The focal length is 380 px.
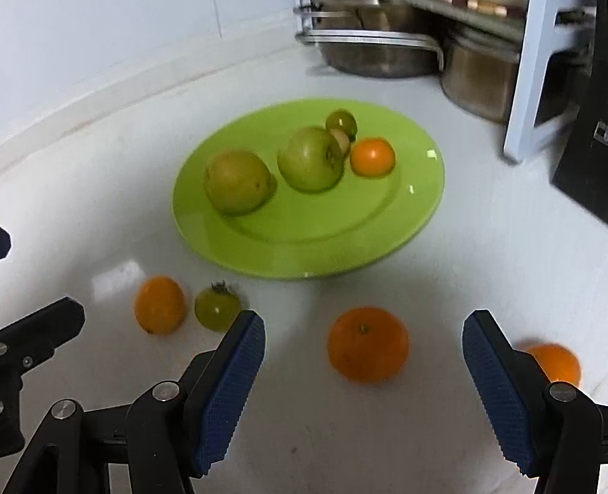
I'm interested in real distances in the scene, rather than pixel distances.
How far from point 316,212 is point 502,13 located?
0.221 m

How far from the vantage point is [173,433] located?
0.071 m

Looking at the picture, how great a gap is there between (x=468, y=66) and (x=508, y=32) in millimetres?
101

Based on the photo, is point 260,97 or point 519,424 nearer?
point 519,424

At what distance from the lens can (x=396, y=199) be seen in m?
0.269

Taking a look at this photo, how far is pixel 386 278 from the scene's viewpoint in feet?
0.784

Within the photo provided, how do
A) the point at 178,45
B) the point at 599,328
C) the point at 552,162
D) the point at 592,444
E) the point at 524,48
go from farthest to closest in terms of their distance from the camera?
the point at 178,45 → the point at 552,162 → the point at 524,48 → the point at 599,328 → the point at 592,444

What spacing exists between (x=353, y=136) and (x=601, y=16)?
9.12 inches

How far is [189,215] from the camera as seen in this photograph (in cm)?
27.9

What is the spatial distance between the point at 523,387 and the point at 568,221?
0.779 ft

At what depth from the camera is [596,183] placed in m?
0.226

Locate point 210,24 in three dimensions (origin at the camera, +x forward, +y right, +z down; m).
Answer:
(0.471, -0.147, -0.314)

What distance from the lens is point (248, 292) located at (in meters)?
0.248

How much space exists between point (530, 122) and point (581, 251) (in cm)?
11.1

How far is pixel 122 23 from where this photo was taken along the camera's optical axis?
0.410 meters

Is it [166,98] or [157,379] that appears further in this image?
[166,98]

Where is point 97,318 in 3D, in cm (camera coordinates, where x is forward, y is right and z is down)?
(24.7, -15.4, 5.5)

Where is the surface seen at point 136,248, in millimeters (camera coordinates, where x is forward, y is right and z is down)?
(289, -138, 3)

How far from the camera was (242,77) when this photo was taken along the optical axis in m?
0.480

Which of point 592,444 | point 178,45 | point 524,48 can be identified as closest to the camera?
point 592,444

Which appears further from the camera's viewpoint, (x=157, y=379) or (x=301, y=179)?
(x=301, y=179)

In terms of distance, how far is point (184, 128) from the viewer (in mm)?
406

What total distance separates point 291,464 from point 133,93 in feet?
1.645
